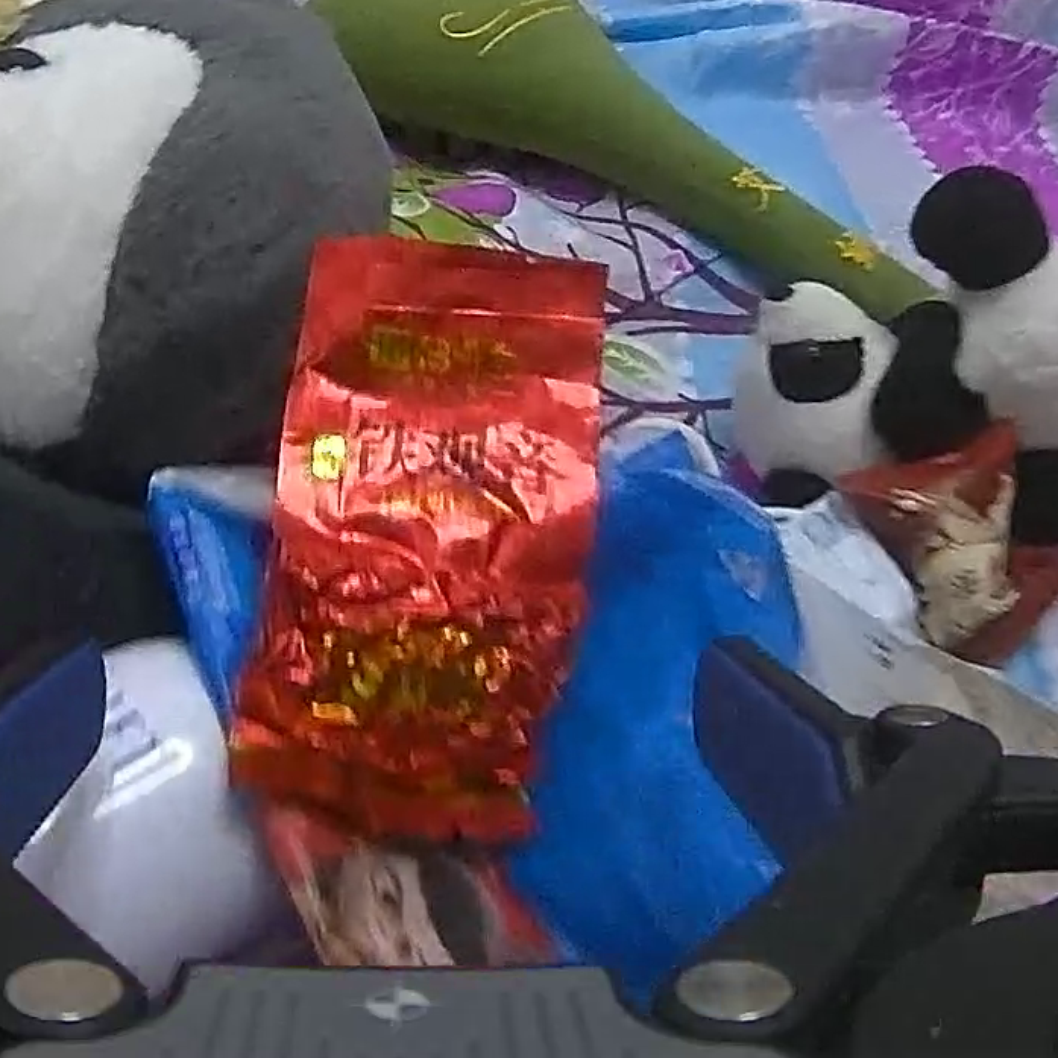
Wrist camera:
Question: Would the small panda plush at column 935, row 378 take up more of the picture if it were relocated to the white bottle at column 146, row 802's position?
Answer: yes

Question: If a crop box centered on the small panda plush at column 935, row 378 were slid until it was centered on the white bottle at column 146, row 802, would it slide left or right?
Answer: left

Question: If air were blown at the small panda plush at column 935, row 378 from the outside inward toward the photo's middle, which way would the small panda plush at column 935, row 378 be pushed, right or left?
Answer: left

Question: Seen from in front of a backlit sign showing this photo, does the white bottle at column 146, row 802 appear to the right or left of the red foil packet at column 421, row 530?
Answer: left

